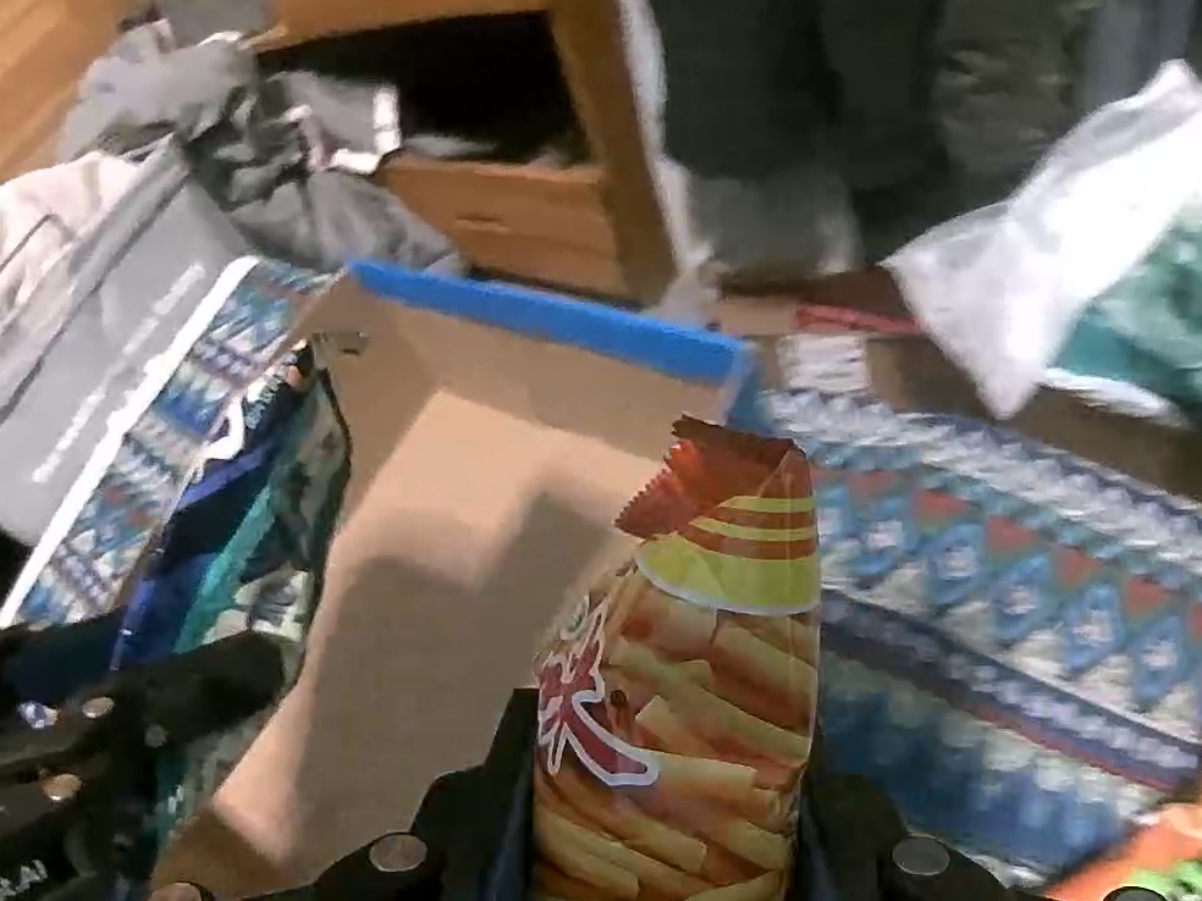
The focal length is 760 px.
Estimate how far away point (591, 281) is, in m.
0.87
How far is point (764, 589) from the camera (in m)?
0.09
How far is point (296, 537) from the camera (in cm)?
14.2
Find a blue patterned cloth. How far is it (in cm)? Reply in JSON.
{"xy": [1045, 637], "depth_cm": 28.7}
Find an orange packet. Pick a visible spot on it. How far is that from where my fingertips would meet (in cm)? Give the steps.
Where the fingertips would meet: at (664, 734), depth ≈ 12.9 cm
Orange packet: at (678, 675), depth ≈ 8.7 cm
Ahead = object depth − fingertip depth = 8.7 − 12.9 = -4.2 cm
Right of the fingertips ≈ 0.1 cm
Down from the fingertips ≈ -1.9 cm
Distance = √(ahead² + right² + down²) = √((-4.2)² + 0.1² + (-1.9)²) = 4.6 cm
